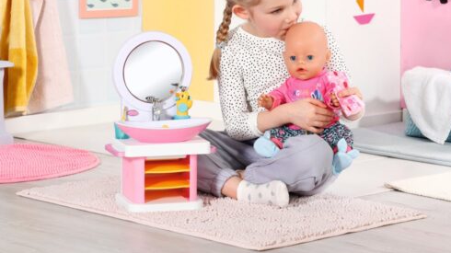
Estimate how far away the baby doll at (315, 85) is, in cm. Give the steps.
Edge pixels: (297, 23), (337, 174)
Physical span ≈ 37.2 cm
Span in the image = √((337 - 297)² + (174 - 23)²) = 156 px
Focal length ≈ 1540 px
Depth = focal length · physical span / span in the image = 1540 · 37.2 / 156 = 367.2 cm
